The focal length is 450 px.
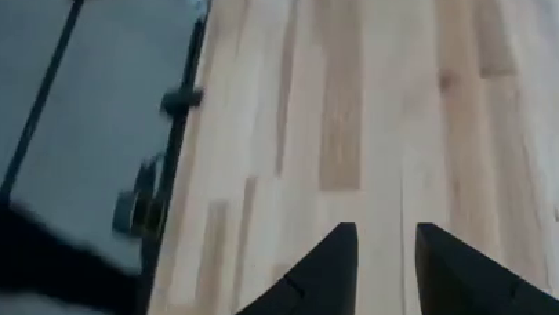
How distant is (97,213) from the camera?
1800mm

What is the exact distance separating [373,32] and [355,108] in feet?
0.356

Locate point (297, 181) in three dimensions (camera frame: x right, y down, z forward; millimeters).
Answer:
(21, 27, 493)

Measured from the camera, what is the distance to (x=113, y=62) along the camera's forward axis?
7.176 feet

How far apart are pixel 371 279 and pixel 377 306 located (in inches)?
0.97

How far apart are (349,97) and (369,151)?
7.6cm

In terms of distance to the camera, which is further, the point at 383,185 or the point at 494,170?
the point at 383,185

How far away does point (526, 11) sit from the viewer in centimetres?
46.6

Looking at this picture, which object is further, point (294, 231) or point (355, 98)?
point (355, 98)

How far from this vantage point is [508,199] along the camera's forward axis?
0.389m

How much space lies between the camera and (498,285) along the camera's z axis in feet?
0.218

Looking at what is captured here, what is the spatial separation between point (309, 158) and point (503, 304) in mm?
439

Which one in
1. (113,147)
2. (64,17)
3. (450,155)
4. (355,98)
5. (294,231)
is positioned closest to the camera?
(450,155)

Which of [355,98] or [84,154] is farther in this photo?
[84,154]

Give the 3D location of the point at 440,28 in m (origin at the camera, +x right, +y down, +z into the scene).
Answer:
(0.188, -0.151, 0.503)

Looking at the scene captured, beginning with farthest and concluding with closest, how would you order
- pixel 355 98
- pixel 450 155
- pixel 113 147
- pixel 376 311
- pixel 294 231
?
1. pixel 113 147
2. pixel 355 98
3. pixel 294 231
4. pixel 450 155
5. pixel 376 311

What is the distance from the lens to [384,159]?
1.512 feet

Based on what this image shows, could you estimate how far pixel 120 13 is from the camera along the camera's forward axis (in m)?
2.341

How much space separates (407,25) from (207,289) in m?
0.377

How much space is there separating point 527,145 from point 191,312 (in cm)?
37.9

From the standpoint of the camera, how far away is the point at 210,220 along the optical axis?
517 millimetres

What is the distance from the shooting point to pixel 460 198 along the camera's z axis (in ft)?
1.341

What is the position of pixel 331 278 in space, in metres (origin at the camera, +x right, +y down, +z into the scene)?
(0.009, 0.020, 0.074)
